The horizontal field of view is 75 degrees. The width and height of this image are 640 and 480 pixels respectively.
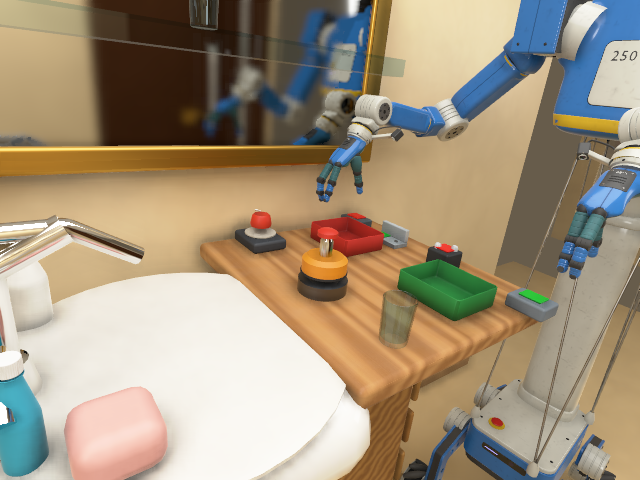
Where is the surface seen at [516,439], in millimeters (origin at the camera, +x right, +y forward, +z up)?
(570, 1203, -579)

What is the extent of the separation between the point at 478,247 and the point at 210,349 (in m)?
1.476

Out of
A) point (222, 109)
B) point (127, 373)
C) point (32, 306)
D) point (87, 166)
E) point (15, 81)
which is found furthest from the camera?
point (222, 109)

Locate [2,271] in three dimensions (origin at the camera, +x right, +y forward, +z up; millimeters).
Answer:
(-345, 451, -34)

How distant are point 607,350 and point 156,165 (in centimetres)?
257.9

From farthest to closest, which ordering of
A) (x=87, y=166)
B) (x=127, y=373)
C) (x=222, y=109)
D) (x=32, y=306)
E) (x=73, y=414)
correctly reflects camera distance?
(x=222, y=109) → (x=87, y=166) → (x=32, y=306) → (x=127, y=373) → (x=73, y=414)

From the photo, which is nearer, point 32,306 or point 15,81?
point 32,306

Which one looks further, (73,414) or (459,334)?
(459,334)

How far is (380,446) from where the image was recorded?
120.4 cm

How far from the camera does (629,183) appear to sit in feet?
1.882

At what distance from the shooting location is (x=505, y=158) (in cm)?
170.3

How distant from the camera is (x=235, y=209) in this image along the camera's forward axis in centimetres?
104.4

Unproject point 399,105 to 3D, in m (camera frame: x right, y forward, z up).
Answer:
(0.202, 1.052, 0.341)

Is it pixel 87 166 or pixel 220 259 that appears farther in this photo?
pixel 220 259

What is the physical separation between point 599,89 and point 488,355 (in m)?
1.598

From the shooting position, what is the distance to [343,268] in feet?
2.590

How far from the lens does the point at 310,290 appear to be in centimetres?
78.8

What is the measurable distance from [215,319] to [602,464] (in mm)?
1263

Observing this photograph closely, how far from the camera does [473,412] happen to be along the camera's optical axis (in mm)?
1267

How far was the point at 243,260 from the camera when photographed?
3.051 feet

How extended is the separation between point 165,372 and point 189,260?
18.79 inches

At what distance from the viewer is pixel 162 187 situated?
3.012ft

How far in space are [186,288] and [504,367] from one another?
184.1cm
